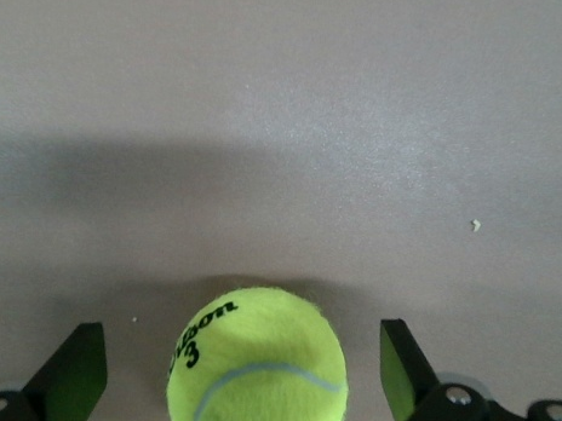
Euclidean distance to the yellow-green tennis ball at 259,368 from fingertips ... 1.4 cm
